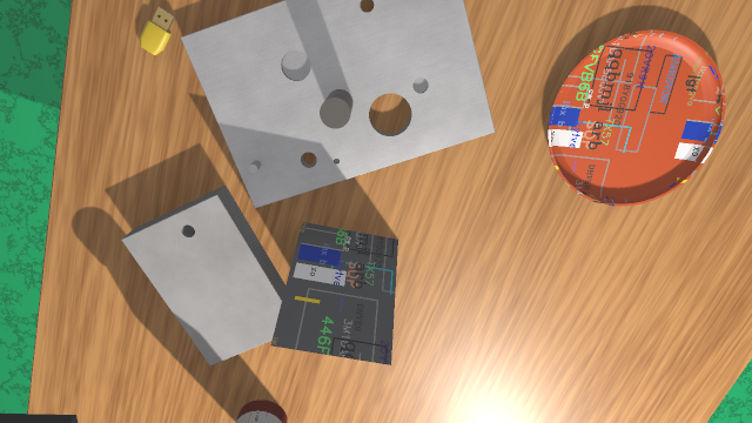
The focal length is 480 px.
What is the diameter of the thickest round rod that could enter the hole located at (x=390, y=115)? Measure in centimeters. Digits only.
3.3
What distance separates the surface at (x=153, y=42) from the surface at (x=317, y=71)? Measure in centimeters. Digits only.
12.1
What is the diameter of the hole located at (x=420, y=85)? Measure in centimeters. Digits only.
1.2
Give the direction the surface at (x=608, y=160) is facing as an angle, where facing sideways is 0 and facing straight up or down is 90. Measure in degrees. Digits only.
90
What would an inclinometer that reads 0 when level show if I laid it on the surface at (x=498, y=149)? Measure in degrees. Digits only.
0
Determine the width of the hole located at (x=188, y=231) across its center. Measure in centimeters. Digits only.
1.1
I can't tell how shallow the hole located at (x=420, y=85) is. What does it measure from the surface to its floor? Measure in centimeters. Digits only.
0.4
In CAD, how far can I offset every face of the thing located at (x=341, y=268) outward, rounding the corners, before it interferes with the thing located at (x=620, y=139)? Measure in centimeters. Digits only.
14.1
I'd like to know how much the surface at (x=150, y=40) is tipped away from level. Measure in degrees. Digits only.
3
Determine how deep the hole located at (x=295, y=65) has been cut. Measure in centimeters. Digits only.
0.5
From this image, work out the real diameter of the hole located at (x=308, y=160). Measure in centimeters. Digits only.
1.3
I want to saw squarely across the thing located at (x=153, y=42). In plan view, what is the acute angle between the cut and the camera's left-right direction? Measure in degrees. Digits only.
36
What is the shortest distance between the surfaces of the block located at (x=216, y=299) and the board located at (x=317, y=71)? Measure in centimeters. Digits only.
1.6
